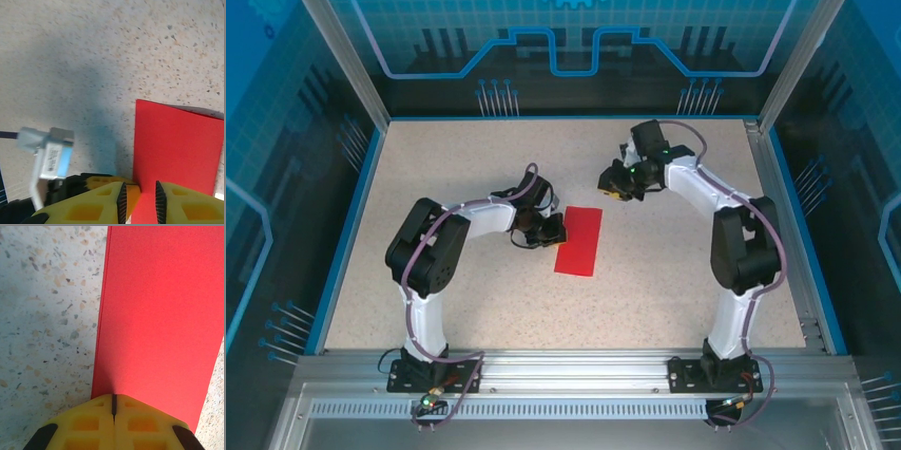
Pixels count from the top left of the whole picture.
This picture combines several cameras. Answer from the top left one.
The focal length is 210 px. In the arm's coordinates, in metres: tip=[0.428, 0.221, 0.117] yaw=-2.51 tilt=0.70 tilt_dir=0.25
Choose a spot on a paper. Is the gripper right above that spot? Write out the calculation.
Paper: pixel (179, 145)
Where the gripper would land: (218, 134)
Offset right in the image ~ -0.036 m
Offset up in the image ~ -0.018 m
Image right, in the arm's axes = (cos(yaw), sin(yaw)) = (cos(-2.51), sin(-2.51)) = (-0.807, -0.590)
Image up, in the arm's axes = (-sin(yaw), cos(yaw)) = (0.590, -0.807)
Move = offset right * image right + offset up * image up = -0.036 * (-0.807, -0.590) + (-0.018) * (0.590, -0.807) = (0.018, 0.036) m
Target = tip + move = (0.428, 0.221) + (0.018, 0.036) = (0.446, 0.257) m
Distance to move = sqrt(0.018**2 + 0.036**2) = 0.040 m
Lined up (within 0.02 m)? 0.040 >= 0.02, so no
